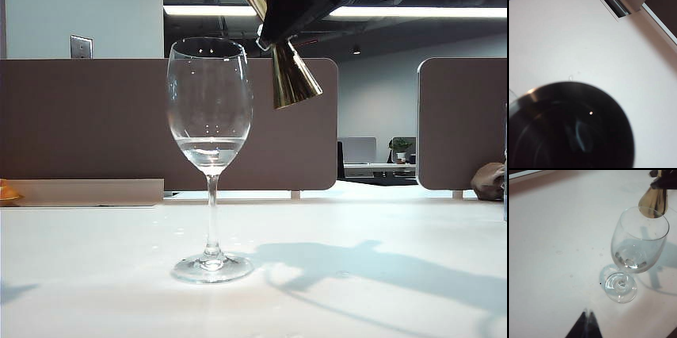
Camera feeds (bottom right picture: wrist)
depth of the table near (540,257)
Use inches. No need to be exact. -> 16 inches.
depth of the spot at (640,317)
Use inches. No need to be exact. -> 13 inches.
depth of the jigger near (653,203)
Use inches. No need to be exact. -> 10 inches.
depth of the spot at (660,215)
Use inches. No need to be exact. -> 9 inches.
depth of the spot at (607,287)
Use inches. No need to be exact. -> 14 inches.
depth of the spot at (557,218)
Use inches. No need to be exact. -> 20 inches.
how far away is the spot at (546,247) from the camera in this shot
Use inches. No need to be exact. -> 17 inches.
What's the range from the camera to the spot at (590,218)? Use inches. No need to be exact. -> 20 inches.
